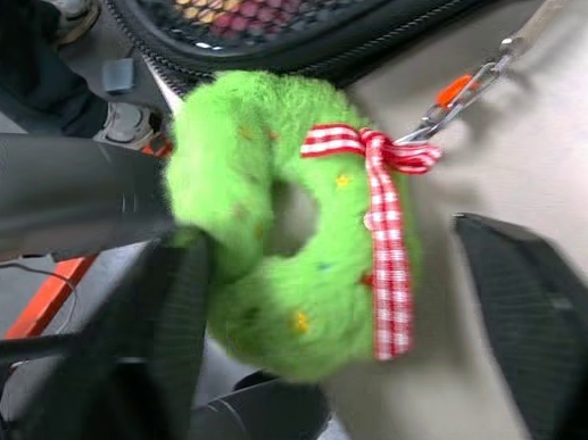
How much jaw opening does the fuzzy green charm require?
[A] 36 mm
[B] 76 mm
=> [A] 36 mm
What would a ruler say the fuzzy green charm is, lengthwise?
[A] 73 mm
[B] 38 mm
=> [A] 73 mm
What depth does the camera see the fuzzy green charm at?
[A] 44 mm
[B] 96 mm
=> [B] 96 mm
